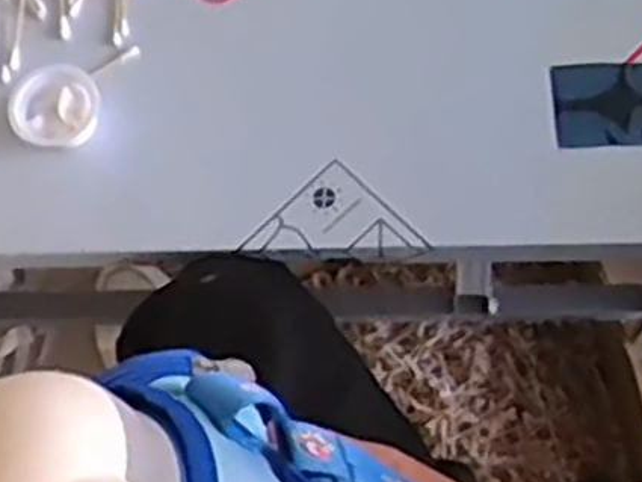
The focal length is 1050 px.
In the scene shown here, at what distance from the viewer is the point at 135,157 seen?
27.78 inches

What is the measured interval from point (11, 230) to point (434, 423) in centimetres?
44.4

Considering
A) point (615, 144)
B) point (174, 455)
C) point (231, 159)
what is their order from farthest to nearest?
1. point (231, 159)
2. point (615, 144)
3. point (174, 455)

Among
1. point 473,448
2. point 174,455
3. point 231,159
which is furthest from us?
point 473,448

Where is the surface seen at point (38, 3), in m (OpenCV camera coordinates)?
(-0.186, -0.157, 0.715)

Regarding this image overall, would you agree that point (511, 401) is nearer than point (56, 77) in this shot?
No

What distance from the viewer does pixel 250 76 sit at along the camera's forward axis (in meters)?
0.720

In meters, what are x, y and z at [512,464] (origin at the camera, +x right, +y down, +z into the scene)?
(0.175, 0.204, 0.955)

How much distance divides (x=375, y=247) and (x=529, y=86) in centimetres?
14.3

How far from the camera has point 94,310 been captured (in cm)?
88.6

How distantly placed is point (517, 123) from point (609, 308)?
0.264 metres

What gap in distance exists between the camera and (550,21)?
67.7cm

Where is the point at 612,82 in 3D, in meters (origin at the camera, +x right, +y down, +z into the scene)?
(0.185, -0.101, 0.653)

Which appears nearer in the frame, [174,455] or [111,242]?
[174,455]

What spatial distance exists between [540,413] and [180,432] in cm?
68.1

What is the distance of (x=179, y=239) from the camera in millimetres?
704

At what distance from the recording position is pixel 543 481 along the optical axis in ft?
3.115

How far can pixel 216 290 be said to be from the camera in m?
0.635

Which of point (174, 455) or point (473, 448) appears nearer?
point (174, 455)

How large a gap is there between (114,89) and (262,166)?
108 mm

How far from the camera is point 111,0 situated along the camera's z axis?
716 mm

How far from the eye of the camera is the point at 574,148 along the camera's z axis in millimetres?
646

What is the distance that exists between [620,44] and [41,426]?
1.612ft
